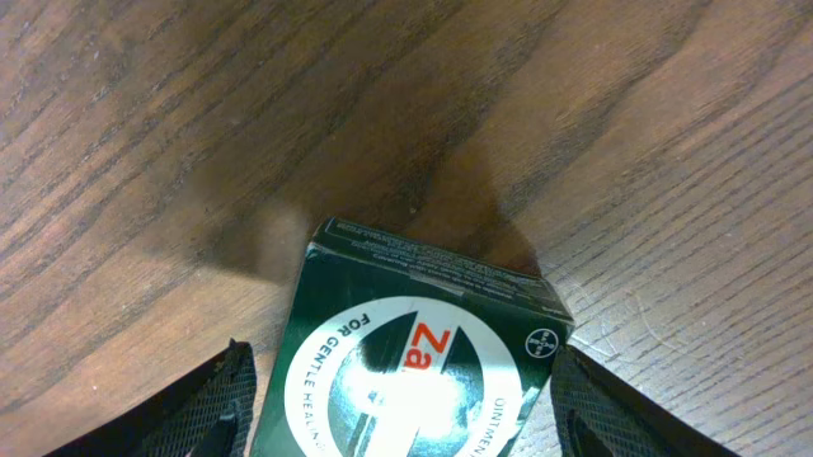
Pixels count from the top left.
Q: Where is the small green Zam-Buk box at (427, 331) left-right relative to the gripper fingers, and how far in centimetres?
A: Right 0.6 cm
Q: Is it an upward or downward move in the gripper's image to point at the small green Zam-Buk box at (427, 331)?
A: Up
